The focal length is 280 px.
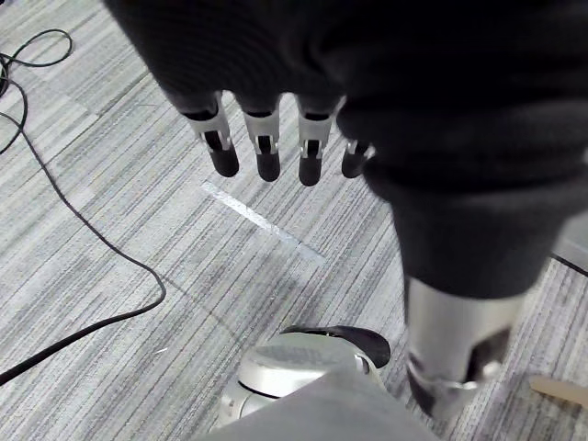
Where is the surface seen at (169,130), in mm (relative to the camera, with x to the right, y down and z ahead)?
(-330, -245, 694)

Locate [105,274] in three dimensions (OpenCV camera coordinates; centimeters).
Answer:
(-41.0, 9.3, 58.2)

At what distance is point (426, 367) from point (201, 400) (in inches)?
20.23

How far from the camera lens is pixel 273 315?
1.782 ft

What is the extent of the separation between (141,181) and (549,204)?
737mm

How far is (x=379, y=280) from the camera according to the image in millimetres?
544

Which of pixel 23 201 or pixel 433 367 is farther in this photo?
pixel 23 201

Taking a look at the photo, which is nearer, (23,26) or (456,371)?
(456,371)

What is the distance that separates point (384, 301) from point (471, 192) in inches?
19.74

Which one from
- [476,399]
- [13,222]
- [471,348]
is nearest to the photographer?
[471,348]

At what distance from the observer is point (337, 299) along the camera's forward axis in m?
0.540

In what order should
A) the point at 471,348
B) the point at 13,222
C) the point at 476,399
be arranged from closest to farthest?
the point at 471,348 < the point at 476,399 < the point at 13,222

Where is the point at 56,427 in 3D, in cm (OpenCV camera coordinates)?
(-43.7, 35.2, 48.9)

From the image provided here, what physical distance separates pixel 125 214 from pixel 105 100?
1.085 ft

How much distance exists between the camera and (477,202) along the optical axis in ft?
0.216

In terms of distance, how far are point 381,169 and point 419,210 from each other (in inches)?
0.59

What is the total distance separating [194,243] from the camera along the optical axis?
0.604 m

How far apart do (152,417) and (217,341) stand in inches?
6.30

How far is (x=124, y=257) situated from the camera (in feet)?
1.956

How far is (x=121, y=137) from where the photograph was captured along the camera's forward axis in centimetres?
68.9

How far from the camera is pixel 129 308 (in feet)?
1.834

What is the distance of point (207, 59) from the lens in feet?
0.209

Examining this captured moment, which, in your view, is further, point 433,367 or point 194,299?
point 194,299
